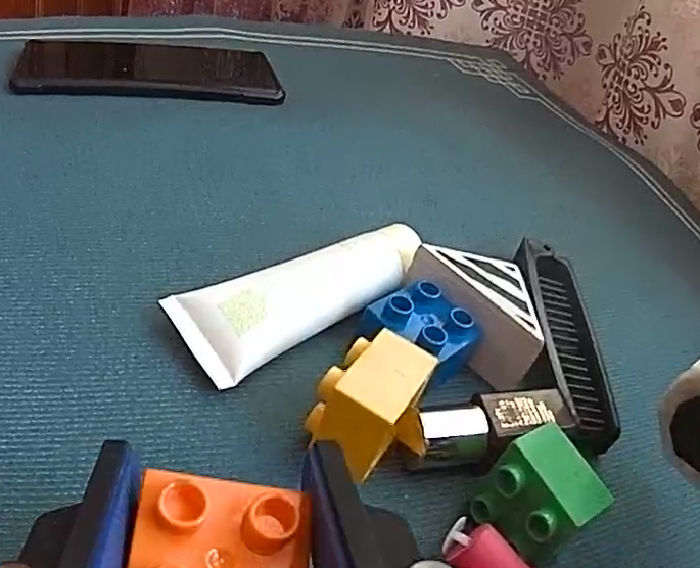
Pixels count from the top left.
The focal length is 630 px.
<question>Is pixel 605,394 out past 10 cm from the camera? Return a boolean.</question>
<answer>true</answer>
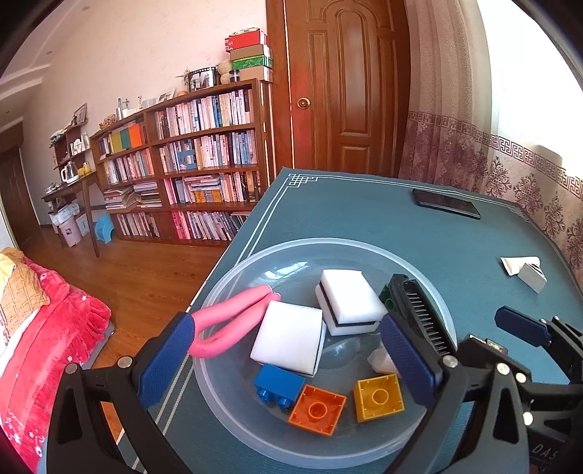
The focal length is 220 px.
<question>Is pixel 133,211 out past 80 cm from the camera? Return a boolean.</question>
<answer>true</answer>
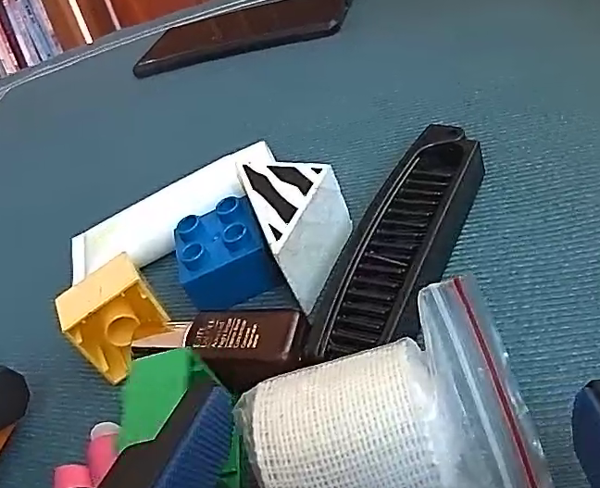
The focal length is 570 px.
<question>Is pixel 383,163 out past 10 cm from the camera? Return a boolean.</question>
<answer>true</answer>
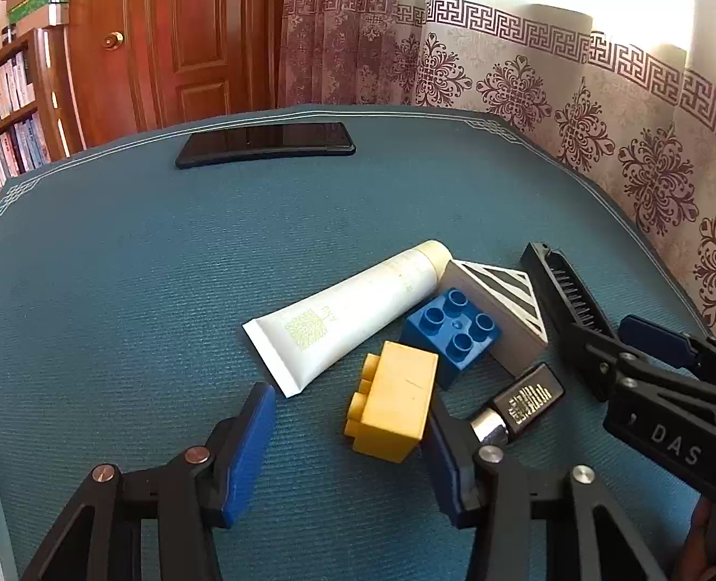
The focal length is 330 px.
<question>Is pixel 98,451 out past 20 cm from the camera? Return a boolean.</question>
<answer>false</answer>
